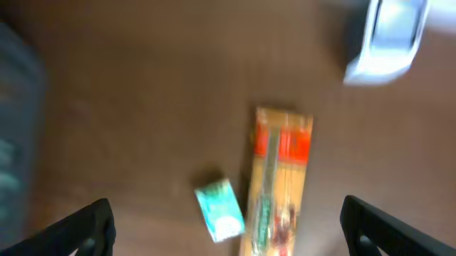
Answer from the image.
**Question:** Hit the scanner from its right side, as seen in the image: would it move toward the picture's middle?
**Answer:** Yes.

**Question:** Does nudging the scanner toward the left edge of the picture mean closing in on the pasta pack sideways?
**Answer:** Yes.

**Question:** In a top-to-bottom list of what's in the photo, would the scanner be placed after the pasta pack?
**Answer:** No.

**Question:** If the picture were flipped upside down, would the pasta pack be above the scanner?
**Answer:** Yes.

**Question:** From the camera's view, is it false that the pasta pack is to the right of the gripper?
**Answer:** No.

